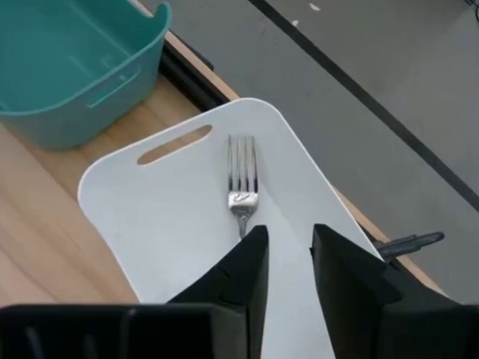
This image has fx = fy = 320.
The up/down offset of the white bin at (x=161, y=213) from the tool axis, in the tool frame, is 5.7 cm down.
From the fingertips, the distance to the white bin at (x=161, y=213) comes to 17.0 cm.
